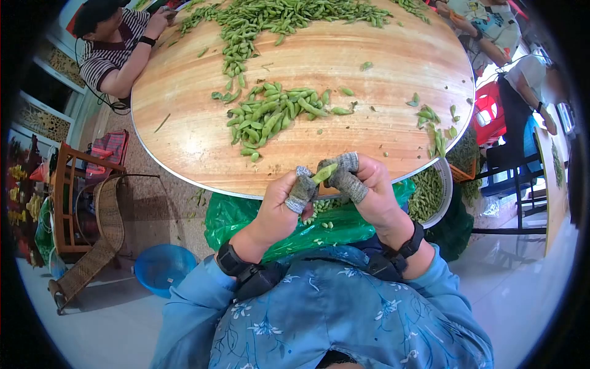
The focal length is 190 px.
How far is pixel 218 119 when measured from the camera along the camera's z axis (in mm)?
329

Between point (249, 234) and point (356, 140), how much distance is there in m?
0.218

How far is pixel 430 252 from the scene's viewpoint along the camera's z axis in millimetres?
222

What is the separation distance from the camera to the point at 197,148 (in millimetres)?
322

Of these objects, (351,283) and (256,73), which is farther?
(256,73)

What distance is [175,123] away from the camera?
1.125 feet

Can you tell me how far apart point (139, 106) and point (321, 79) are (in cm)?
49.1

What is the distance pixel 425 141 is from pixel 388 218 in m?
0.191

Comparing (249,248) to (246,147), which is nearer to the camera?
(249,248)

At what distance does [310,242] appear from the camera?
39.9cm

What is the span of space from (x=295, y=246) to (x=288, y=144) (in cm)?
22.5

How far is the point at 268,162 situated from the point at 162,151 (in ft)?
0.822

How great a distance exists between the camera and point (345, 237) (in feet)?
1.323

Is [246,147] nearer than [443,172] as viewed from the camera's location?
Yes

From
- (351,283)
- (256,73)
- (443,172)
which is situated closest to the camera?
(351,283)

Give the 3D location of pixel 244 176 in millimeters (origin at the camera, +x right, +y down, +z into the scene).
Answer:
(-82, -8, 305)

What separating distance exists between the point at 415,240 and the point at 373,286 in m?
0.092

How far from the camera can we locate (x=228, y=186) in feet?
0.998

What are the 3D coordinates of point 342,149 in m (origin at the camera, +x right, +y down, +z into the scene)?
(0.077, -0.050, 0.294)

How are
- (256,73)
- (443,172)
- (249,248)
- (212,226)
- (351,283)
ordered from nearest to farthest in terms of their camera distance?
1. (351,283)
2. (249,248)
3. (256,73)
4. (212,226)
5. (443,172)

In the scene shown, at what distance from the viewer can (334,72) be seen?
319 mm

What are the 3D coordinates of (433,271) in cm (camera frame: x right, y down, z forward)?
(21.4, 13.9, 20.7)

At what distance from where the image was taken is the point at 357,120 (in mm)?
299
